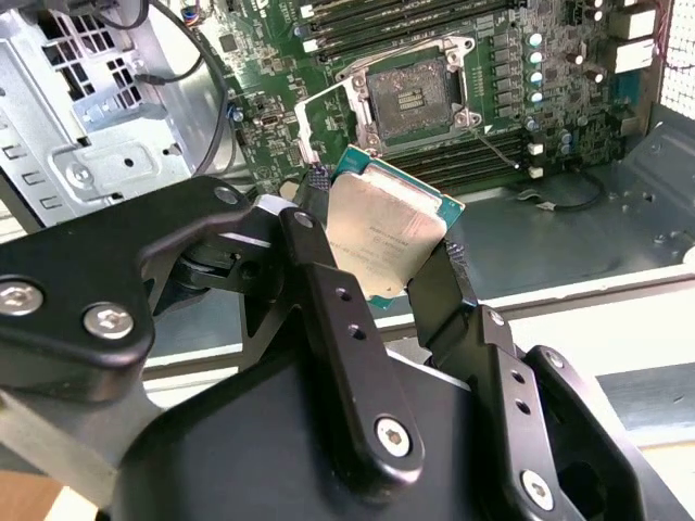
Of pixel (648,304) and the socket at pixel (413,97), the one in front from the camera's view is pixel (648,304).
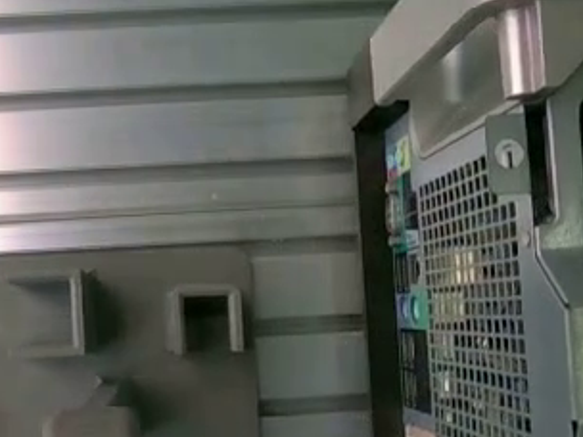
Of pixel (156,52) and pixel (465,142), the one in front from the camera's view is pixel (465,142).
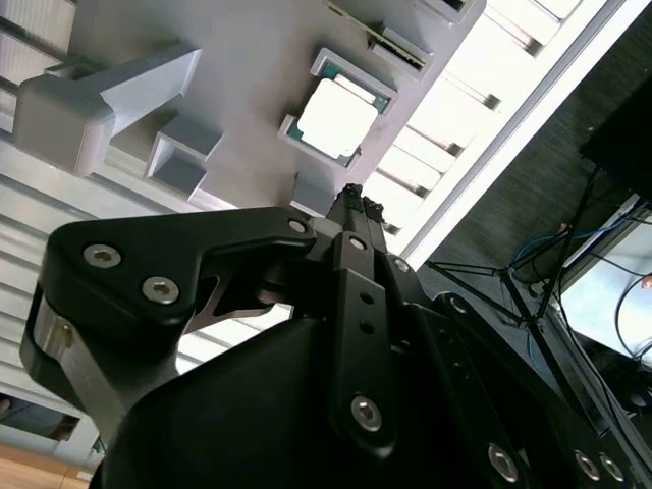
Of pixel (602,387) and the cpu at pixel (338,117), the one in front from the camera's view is the cpu at pixel (338,117).
